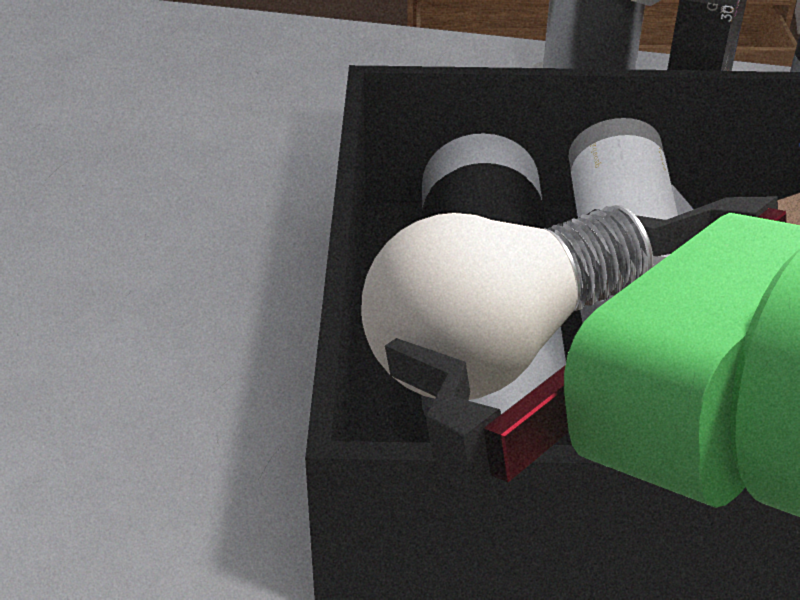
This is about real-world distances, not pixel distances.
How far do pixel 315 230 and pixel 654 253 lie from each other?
573 mm

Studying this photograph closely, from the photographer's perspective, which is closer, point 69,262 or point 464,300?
point 464,300

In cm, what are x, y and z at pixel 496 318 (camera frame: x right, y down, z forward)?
(2.5, 0.5, 28.5)

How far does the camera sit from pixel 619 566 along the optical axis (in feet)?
1.895

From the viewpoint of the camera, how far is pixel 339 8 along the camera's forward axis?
297.2 centimetres

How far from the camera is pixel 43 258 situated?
849 mm

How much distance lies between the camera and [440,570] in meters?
0.582

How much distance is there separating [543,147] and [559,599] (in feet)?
1.285

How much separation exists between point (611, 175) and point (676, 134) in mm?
204

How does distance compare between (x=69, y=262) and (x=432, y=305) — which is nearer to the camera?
(x=432, y=305)

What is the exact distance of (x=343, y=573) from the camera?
1.920 ft

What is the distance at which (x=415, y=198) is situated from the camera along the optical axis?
0.902m

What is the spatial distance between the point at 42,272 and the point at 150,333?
11.6 centimetres

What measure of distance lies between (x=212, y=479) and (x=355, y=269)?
0.571 feet

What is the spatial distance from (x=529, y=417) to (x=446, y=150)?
0.583m

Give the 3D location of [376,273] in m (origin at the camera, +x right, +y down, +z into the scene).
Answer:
(-0.006, -0.007, 0.298)

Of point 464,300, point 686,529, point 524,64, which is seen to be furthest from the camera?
point 524,64

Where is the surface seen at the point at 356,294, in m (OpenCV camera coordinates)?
(-0.030, -0.004, 0.778)

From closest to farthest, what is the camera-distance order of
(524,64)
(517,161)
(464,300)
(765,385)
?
(765,385)
(464,300)
(517,161)
(524,64)

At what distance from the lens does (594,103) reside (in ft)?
2.771

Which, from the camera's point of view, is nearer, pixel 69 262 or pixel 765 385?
pixel 765 385

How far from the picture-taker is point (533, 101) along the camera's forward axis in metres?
0.844

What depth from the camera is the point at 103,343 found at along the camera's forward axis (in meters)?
0.774
